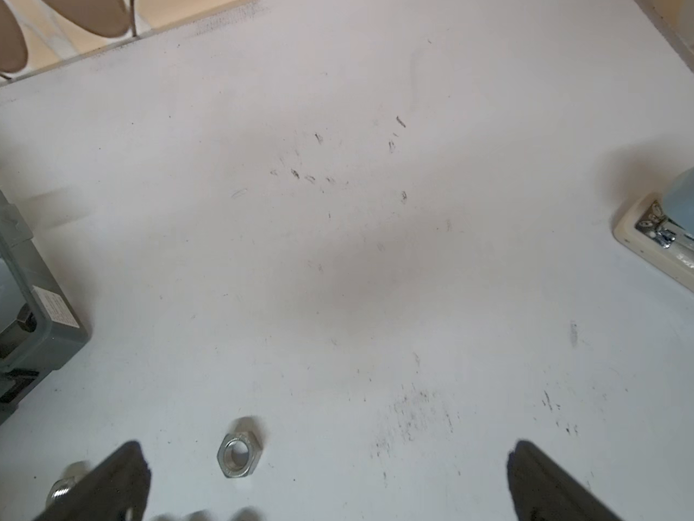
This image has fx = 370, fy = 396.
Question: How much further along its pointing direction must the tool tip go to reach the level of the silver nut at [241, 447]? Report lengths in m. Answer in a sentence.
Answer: The forward offset of the silver nut at [241, 447] from the gripper's fingertips along the gripper's axis is 0.100 m.

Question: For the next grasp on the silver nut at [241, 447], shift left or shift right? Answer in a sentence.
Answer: From the hand's current position, the silver nut at [241, 447] is to the left.

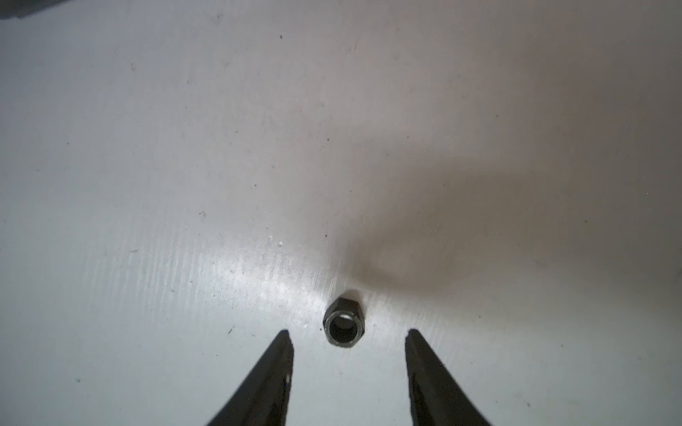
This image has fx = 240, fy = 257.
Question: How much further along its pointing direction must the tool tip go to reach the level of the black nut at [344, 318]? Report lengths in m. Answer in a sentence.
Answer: The forward offset of the black nut at [344, 318] from the gripper's fingertips along the gripper's axis is 0.032 m.

